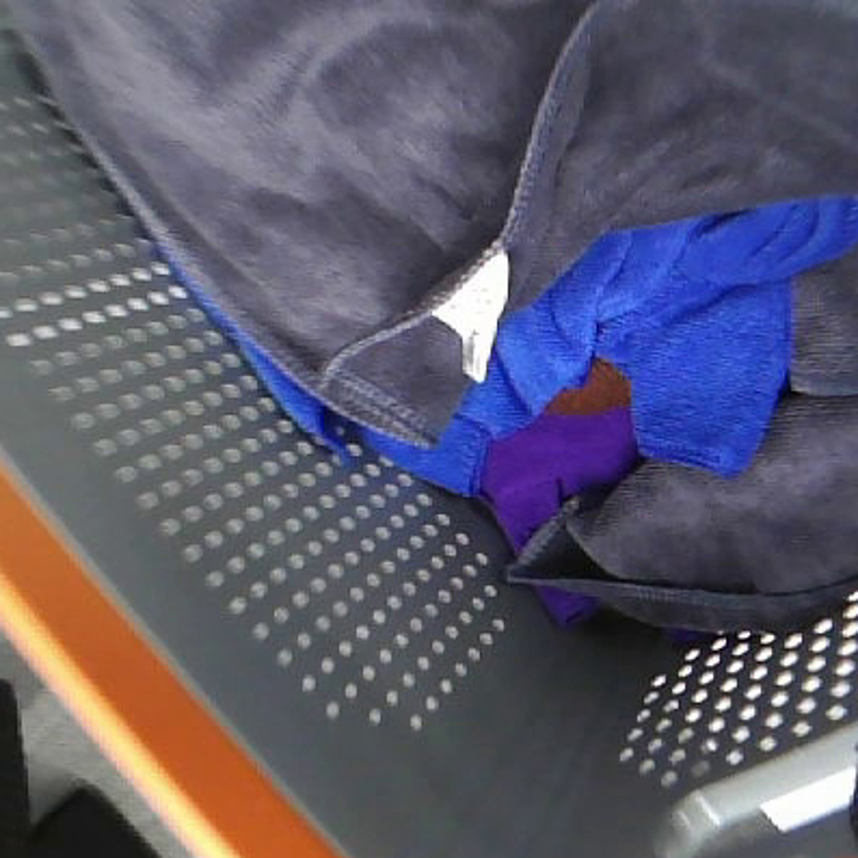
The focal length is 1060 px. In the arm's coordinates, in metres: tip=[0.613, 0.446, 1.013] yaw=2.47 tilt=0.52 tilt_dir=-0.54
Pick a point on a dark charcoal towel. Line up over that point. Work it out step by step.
Dark charcoal towel: at (405, 152)
Where the gripper would land: (815, 318)
Offset right in the image ≈ -0.121 m
Offset up in the image ≈ 0.033 m
Image right, in the arm's axes = (cos(yaw), sin(yaw)) = (cos(2.47), sin(2.47)) = (-0.783, 0.622)
Image up, in the arm's axes = (-sin(yaw), cos(yaw)) = (-0.622, -0.783)
Move = offset right * image right + offset up * image up = -0.121 * (-0.783, 0.622) + 0.033 * (-0.622, -0.783) = (0.074, -0.101) m
Target = tip + move = (0.613, 0.446) + (0.074, -0.101) = (0.687, 0.345) m
Distance to move = sqrt(0.074^2 + (-0.101)^2) = 0.125 m
Lined up before the move (within 0.02 m)? 0.125 >= 0.02, so no
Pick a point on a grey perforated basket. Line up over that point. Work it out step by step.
Grey perforated basket: at (362, 651)
Where the gripper would land: (815, 318)
Offset right in the image ≈ -0.110 m
Offset up in the image ≈ -0.111 m
Image right, in the arm's axes = (cos(yaw), sin(yaw)) = (cos(2.47), sin(2.47)) = (-0.783, 0.622)
Image up, in the arm's axes = (-sin(yaw), cos(yaw)) = (-0.622, -0.783)
Move = offset right * image right + offset up * image up = -0.110 * (-0.783, 0.622) + (-0.111) * (-0.622, -0.783) = (0.155, 0.018) m
Target = tip + move = (0.613, 0.446) + (0.155, 0.018) = (0.768, 0.464) m
Distance to move = sqrt(0.155^2 + 0.018^2) = 0.156 m
Lined up before the move (within 0.02 m)? 0.156 >= 0.02, so no
